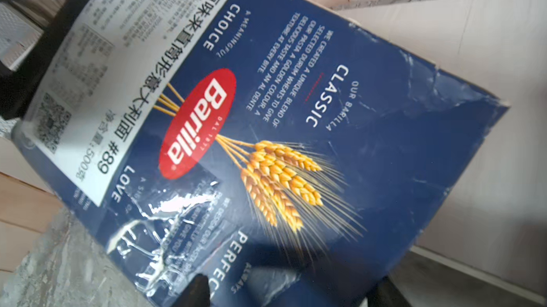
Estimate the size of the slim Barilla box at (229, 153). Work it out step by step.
Physical size ≈ 12.8 cm
Edge pixels: (137, 288), (328, 10)
Size in the image = √((328 − 137)² + (288 − 10)²) = 337 px
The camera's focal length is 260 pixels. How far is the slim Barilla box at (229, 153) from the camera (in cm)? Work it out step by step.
Distance from the camera = focal length × physical size ÷ size in the image = 260 × 12.8 ÷ 337 = 9.9 cm
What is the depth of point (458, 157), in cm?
9.0
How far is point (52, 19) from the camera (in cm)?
13.9
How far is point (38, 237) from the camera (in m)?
0.508
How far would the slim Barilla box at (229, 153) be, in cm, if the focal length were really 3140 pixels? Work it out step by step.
Distance from the camera = focal length × physical size ÷ size in the image = 3140 × 12.8 ÷ 337 = 119.3 cm
